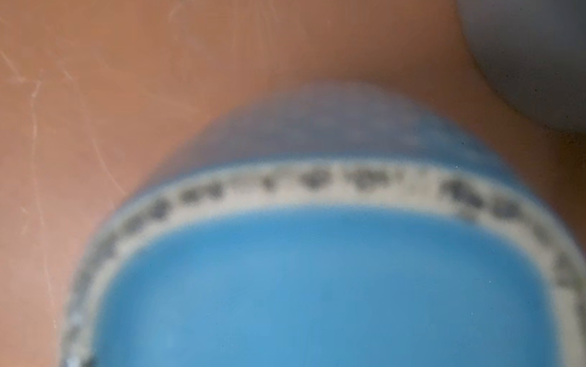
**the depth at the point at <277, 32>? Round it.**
14 centimeters

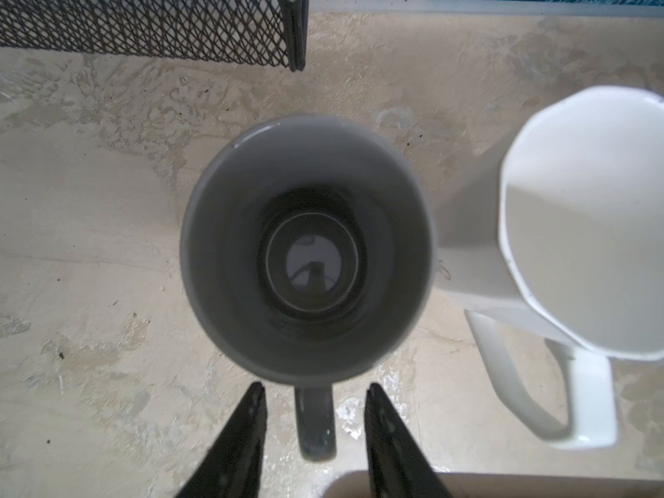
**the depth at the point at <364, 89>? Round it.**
21 centimeters

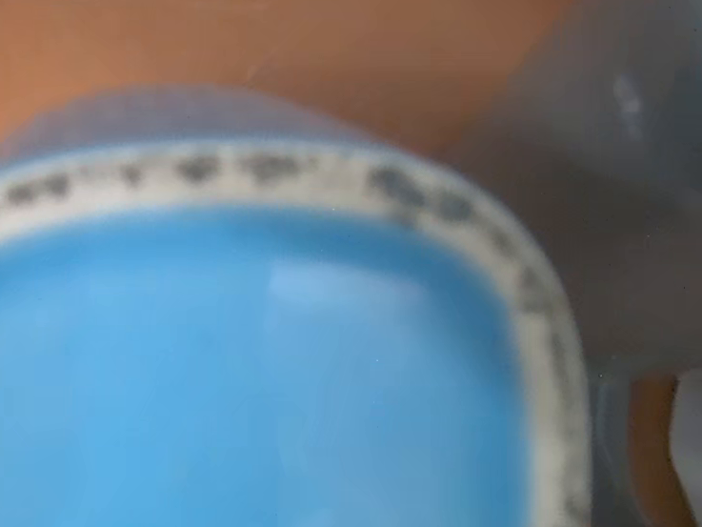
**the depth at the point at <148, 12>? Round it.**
20 centimeters

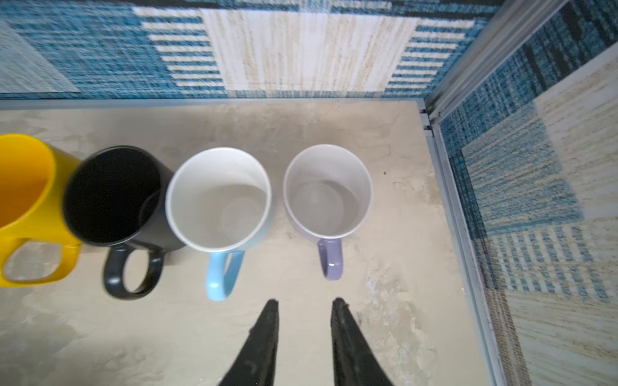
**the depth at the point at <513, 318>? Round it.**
28 centimeters

